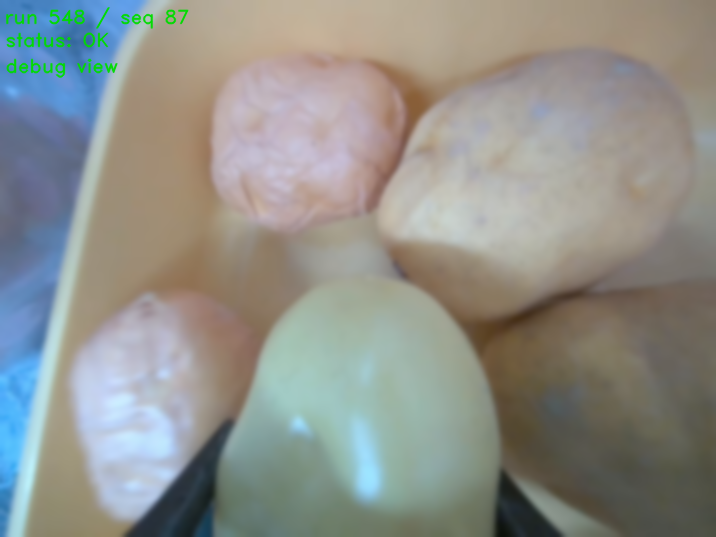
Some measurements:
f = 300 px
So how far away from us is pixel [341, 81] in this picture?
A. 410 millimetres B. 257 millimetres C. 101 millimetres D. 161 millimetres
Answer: C.
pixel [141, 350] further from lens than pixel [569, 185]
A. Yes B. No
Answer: A.
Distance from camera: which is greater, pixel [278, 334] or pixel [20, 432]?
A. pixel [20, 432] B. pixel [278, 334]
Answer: A.
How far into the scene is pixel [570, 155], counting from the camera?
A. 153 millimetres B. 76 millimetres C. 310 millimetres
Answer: B.
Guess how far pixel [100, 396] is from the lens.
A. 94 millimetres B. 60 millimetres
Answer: A.
